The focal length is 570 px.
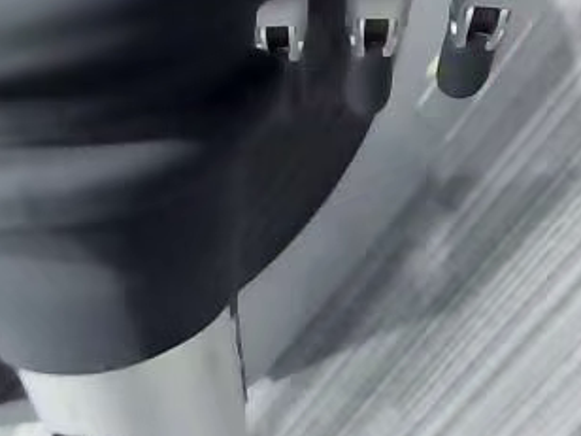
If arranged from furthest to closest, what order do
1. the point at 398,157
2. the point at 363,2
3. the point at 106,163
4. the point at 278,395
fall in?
the point at 278,395 → the point at 398,157 → the point at 363,2 → the point at 106,163

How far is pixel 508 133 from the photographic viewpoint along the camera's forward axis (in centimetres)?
60.7

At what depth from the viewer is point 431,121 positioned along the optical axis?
57.8 centimetres

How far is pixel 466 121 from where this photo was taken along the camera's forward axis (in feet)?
2.073

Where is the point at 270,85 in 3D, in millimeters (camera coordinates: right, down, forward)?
(-2, -14, 61)

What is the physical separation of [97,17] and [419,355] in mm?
629

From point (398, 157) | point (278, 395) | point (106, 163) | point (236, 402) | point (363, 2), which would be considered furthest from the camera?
point (278, 395)

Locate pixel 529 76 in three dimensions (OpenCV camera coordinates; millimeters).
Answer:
(253, -150, 603)

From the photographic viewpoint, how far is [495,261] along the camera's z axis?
59.9 cm

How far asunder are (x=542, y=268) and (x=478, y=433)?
18.1 cm

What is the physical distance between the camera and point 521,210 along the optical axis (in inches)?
23.24

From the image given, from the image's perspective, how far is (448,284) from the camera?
62.3 cm

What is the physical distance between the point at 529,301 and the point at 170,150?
58.9cm

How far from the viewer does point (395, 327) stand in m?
0.650

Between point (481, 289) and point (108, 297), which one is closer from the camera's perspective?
point (108, 297)

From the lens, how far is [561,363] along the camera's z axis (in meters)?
0.552

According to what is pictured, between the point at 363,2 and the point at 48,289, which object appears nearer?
the point at 48,289

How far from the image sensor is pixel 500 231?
599 millimetres

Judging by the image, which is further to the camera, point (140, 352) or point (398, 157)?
point (398, 157)

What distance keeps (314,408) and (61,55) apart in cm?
69.6

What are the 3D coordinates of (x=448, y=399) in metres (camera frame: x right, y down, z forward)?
(0.168, 0.193, 0.608)

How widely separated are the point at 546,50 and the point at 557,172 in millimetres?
132

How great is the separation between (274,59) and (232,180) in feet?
0.048
